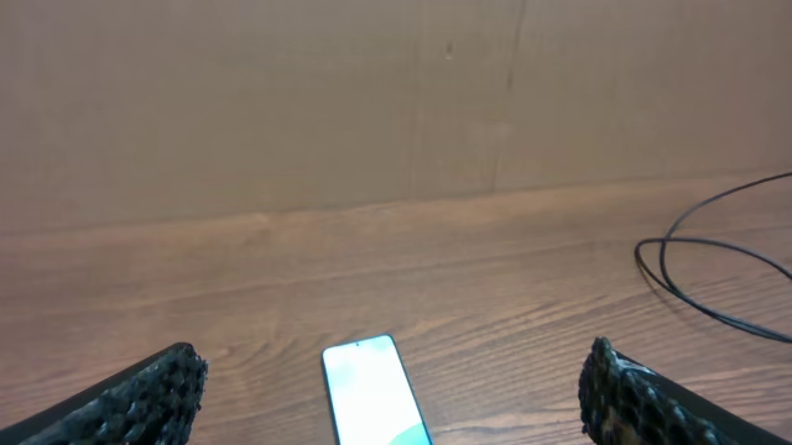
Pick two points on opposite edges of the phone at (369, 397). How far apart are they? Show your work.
Real size ≈ 7.6 cm
Opposite edges: (331, 407), (412, 388)
Size in the image = √((412 - 331)² + (407 - 388)²) = 83 px
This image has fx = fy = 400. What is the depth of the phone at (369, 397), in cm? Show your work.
Distance = focal length × real size / size in the image = 400 × 7.6 / 83 = 36.6 cm
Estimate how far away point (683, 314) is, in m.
0.471
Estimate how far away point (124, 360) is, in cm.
40.4
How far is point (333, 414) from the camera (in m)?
0.357
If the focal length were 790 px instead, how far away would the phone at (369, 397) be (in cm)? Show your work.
Distance = focal length × real size / size in the image = 790 × 7.6 / 83 = 72.3 cm
